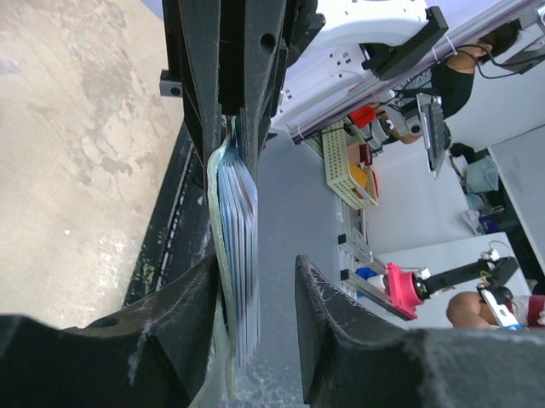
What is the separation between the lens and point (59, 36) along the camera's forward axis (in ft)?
1.640

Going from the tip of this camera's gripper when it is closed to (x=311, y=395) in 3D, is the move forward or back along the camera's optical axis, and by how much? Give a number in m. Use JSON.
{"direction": "back", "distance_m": 0.061}

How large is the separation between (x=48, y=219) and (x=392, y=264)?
1.004 m

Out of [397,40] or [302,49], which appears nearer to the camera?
[302,49]

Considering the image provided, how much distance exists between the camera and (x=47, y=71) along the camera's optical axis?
1.526 feet

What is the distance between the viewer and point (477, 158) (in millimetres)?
3069

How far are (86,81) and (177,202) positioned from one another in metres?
0.234

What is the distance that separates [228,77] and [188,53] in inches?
0.85

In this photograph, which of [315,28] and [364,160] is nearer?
[315,28]

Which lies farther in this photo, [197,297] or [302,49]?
[302,49]

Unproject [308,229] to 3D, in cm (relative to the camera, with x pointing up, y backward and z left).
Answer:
(-5.7, -85.7, -8.2)

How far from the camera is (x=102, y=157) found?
1.590 ft

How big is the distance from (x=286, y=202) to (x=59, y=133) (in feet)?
1.645

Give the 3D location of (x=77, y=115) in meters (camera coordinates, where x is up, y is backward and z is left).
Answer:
(0.134, -0.477, 0.289)

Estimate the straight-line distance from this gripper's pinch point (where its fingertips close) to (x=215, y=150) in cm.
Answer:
5.8

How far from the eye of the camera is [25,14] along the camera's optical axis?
1.546 ft

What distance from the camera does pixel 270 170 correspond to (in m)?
0.818

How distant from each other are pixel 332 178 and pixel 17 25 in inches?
31.27

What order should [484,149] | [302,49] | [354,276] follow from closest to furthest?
1. [302,49]
2. [354,276]
3. [484,149]

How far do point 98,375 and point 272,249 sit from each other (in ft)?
2.177

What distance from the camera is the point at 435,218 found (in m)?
2.775

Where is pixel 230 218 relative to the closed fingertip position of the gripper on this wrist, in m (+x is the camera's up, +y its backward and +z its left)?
(0.020, 0.013, 0.011)

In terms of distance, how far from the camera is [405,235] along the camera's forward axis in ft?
9.380

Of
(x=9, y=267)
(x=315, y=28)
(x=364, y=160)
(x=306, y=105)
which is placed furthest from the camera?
(x=364, y=160)

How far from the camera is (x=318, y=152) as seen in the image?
1092mm

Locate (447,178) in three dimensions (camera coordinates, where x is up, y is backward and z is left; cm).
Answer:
(25.4, -289.1, -149.9)

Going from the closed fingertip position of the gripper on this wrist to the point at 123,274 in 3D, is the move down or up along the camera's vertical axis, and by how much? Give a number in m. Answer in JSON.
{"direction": "down", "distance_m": 0.067}
